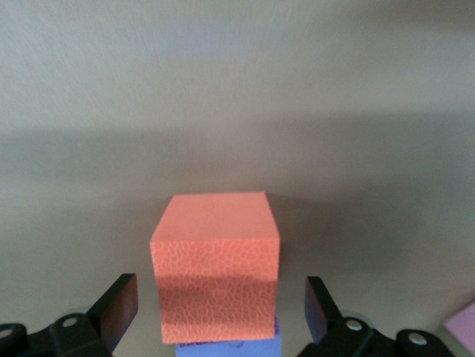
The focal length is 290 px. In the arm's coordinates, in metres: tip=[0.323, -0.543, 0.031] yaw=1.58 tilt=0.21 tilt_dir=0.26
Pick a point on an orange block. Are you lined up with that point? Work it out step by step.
Orange block: at (217, 268)
Where the gripper would land: (221, 290)
Offset right in the image ≈ -0.001 m
Offset up in the image ≈ 0.034 m
Image right, in the arm's axes = (cos(yaw), sin(yaw)) = (cos(1.58), sin(1.58)) = (-0.009, 1.000)
Image up, in the arm's axes = (-sin(yaw), cos(yaw)) = (-1.000, -0.009)
Move = offset right * image right + offset up * image up = -0.001 * (-0.009, 1.000) + 0.034 * (-1.000, -0.009) = (-0.034, -0.001) m
New position = tip + move = (0.323, -0.543) + (-0.034, -0.001) = (0.289, -0.544) m
Length of the move = sqrt((-0.034)^2 + (-0.001)^2) = 0.034 m
Lined up (within 0.02 m)? 0.034 >= 0.02, so no
